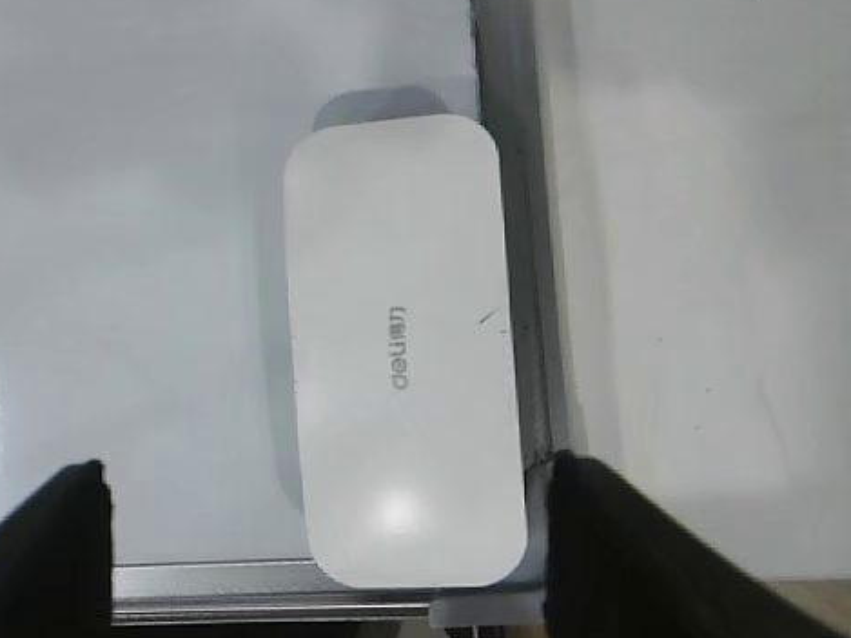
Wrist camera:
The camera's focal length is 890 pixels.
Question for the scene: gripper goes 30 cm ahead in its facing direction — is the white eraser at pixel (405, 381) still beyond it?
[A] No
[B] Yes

A

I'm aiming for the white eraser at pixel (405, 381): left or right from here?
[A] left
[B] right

B

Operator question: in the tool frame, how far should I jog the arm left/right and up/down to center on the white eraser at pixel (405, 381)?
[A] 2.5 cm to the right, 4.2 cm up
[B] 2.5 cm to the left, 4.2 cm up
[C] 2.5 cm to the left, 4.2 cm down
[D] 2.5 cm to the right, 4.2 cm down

D

